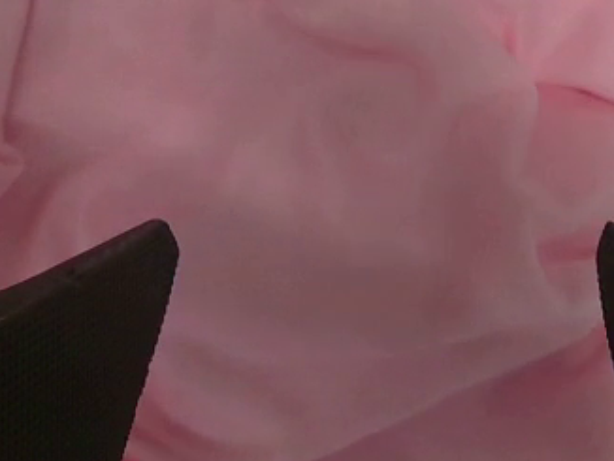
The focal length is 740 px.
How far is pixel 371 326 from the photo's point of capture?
0.710 feet

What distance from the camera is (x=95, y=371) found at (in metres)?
0.12

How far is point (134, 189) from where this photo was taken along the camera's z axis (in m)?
0.22

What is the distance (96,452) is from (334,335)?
0.10 meters

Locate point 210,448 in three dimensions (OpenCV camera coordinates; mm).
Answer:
(-26, 60, 219)

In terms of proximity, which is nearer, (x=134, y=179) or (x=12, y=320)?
(x=12, y=320)

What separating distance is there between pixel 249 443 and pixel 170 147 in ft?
0.28

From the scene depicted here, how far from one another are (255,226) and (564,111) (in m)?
0.10

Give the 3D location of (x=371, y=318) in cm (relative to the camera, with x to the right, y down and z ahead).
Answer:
(1.9, 2.5, 21.6)

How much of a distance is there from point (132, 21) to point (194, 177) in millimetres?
53

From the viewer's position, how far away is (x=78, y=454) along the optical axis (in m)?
0.12

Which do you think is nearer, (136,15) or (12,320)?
(12,320)

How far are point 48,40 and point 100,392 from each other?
0.14 m

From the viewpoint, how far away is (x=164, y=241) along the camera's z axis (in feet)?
0.50

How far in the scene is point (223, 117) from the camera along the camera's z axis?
22.1 cm

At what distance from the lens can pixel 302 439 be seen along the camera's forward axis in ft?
0.72

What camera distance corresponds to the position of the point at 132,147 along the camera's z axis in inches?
8.72

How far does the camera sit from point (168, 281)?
0.15 metres

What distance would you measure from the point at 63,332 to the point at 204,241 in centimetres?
10.9

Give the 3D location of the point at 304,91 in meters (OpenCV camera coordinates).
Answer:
(-0.001, -0.042, 0.221)
